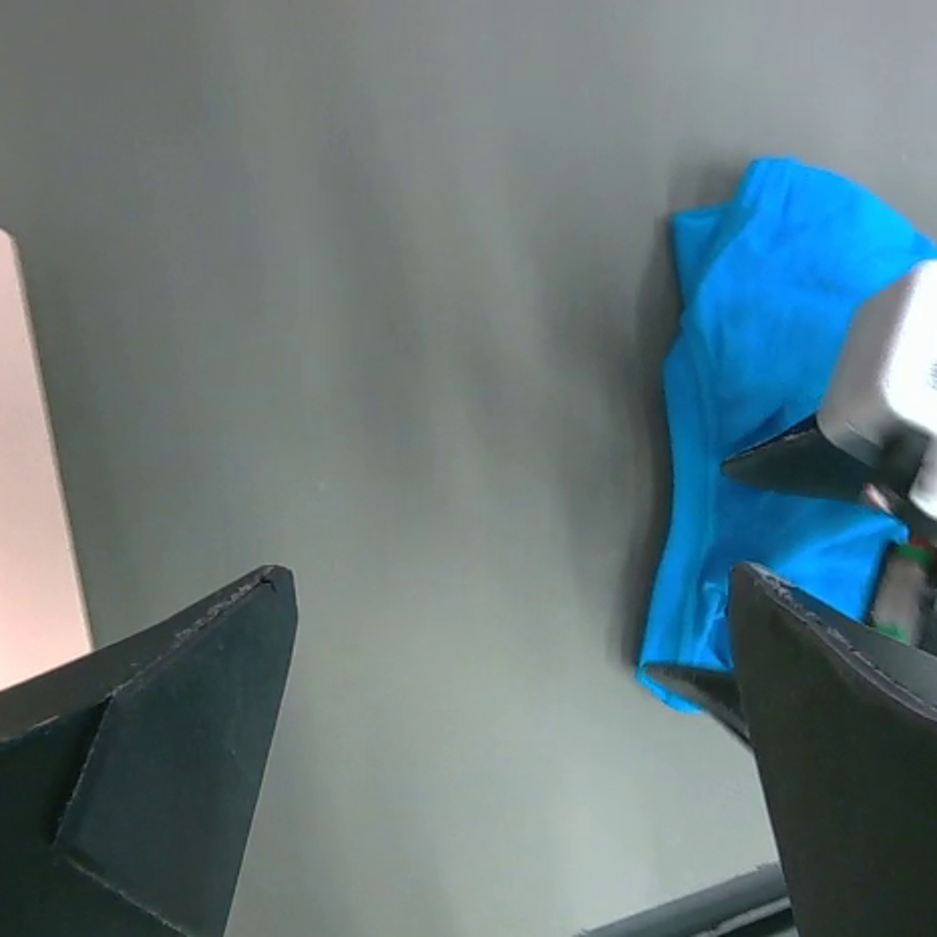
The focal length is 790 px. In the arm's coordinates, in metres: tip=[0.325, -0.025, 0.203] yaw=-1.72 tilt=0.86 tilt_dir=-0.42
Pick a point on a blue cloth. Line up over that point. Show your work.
Blue cloth: at (777, 266)
Going straight down, the gripper lands at: (378, 506)
Gap right in the picture ~ 0.174 m
Gap up in the picture ~ 0.105 m
Picture right, in the arm's axes = (cos(yaw), sin(yaw)) = (cos(-1.72), sin(-1.72)) = (-0.149, -0.989)
Picture up, in the arm's axes = (-sin(yaw), cos(yaw)) = (0.989, -0.149)
Move = gap right * picture right + gap up * picture up = 0.174 * (-0.149, -0.989) + 0.105 * (0.989, -0.149) = (0.078, -0.188) m
Goal = tip + move = (0.325, -0.025) + (0.078, -0.188) = (0.403, -0.213) m
Distance to move = sqrt(0.078**2 + (-0.188)**2) = 0.204 m
Lined up to begin with (within 0.02 m)? 0.204 >= 0.02, so no
